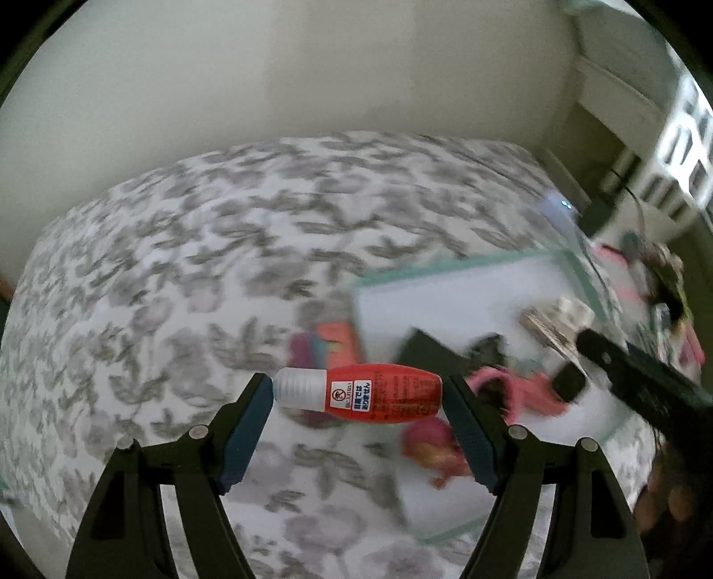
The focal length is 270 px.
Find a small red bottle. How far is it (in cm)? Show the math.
Position in the image: (383, 392)
Opposite edges: (357, 364), (357, 422)
Apparent size = 422 - 364 = 58 px
Physical size ~ 2.5 cm
Depth = focal length * physical size / apparent size = 270 * 2.5 / 58 = 11.6 cm
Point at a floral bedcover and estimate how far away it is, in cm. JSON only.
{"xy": [200, 267], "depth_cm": 27.4}
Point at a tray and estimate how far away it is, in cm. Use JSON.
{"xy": [445, 267], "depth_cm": 24.6}
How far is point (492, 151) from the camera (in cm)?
40.3
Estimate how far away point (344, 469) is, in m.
0.191
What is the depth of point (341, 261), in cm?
27.8
